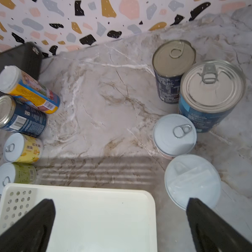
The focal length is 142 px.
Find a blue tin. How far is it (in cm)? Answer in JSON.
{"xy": [211, 96], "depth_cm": 21.0}
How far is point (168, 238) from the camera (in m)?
0.27
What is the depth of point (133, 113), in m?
0.36
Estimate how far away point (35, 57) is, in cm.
51.8
